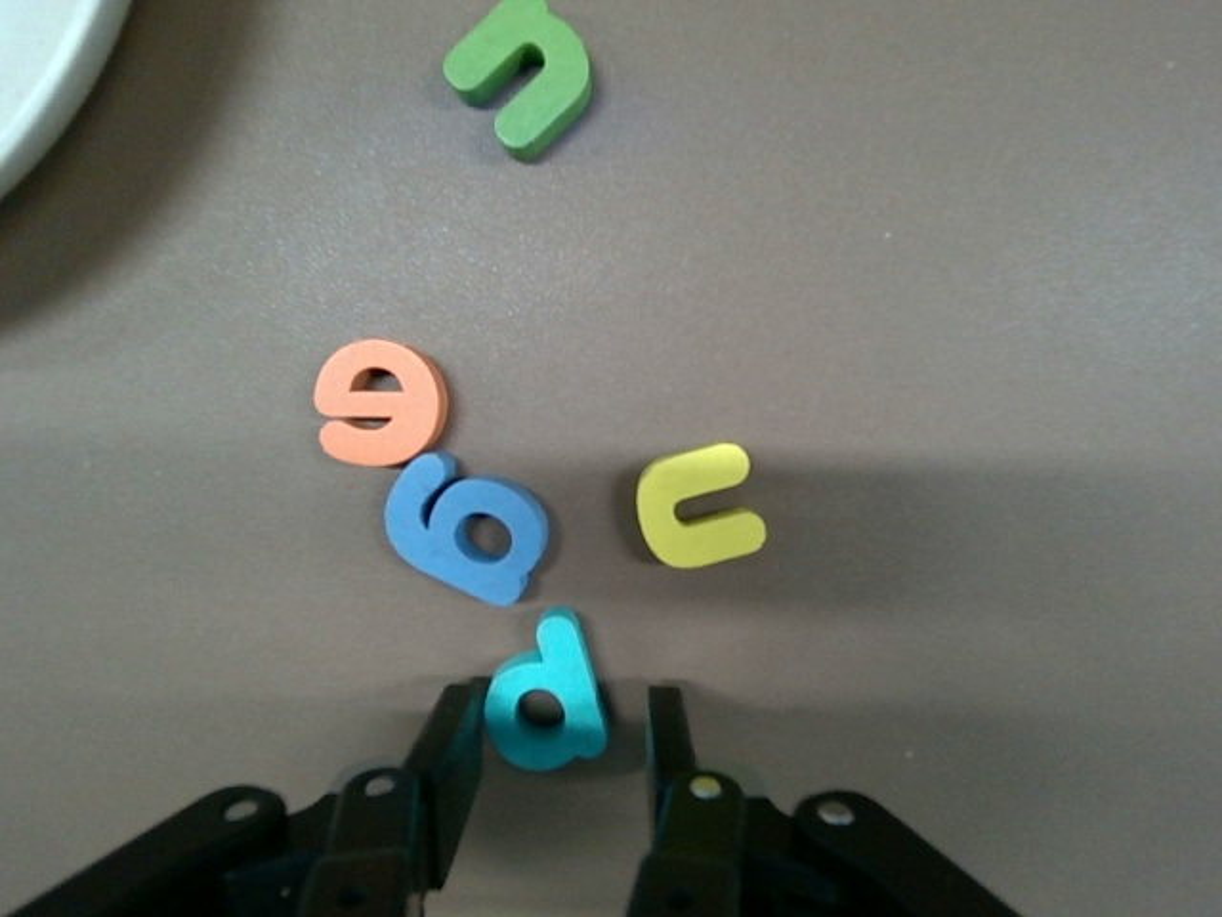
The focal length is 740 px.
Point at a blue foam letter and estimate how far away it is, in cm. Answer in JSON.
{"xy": [468, 530], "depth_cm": 15.7}
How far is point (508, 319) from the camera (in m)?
0.154
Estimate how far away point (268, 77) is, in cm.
14.9
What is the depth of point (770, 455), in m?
0.157
